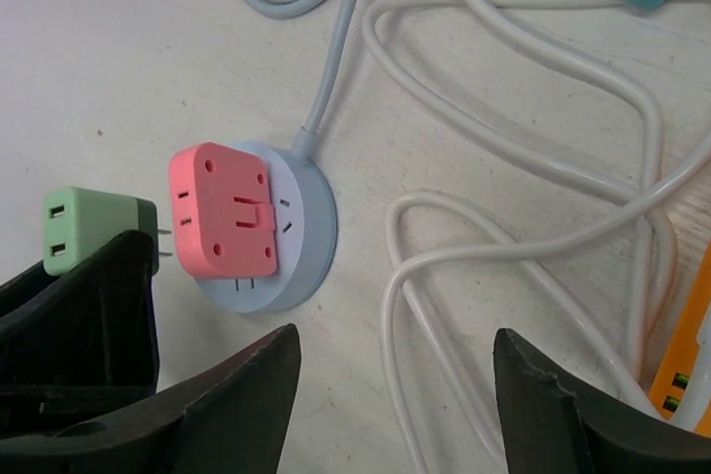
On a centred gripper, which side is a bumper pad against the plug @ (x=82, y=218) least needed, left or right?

right

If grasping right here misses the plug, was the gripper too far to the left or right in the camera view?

right

